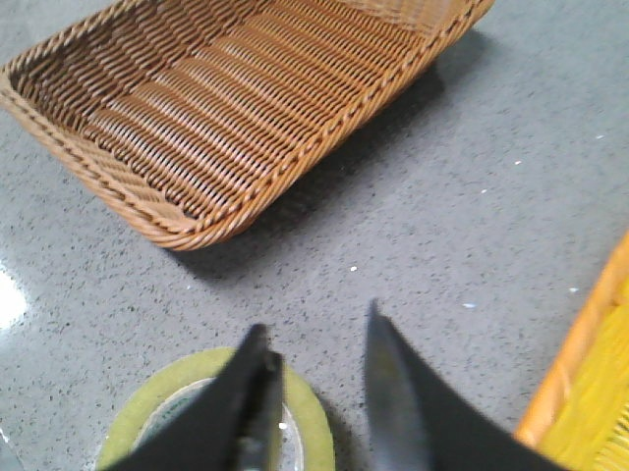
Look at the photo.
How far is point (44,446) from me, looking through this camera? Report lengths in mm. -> 274
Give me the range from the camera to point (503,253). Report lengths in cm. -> 33.2
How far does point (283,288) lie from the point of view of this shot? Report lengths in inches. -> 12.7
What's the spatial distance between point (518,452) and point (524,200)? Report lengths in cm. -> 32.3
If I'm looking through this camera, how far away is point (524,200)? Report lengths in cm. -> 35.6
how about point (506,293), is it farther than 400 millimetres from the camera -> Nope
